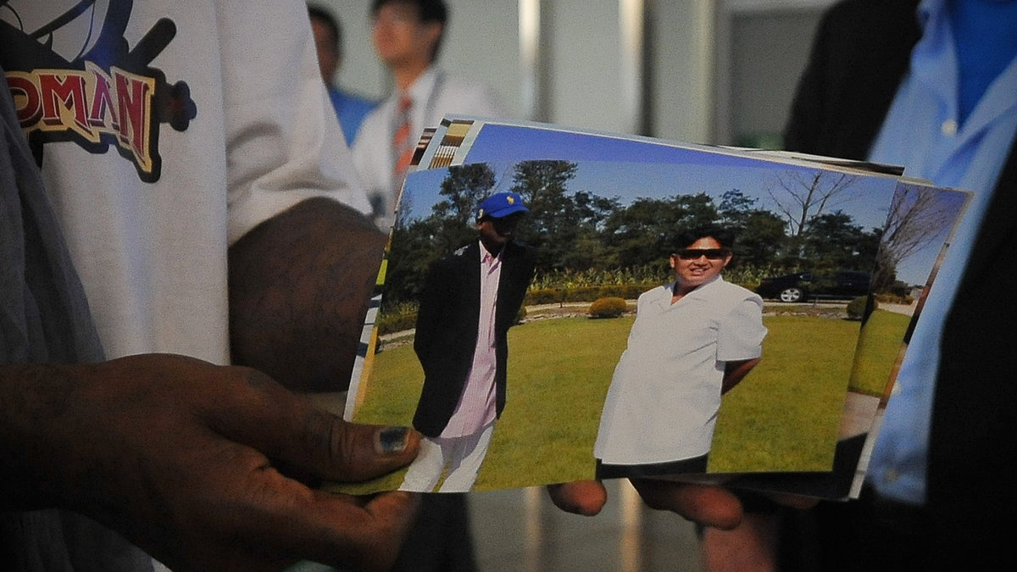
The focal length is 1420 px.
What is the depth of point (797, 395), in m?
0.40
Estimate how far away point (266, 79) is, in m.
0.46
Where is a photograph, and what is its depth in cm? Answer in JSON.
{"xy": [619, 318], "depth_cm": 38.5}
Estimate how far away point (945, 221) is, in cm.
39.4
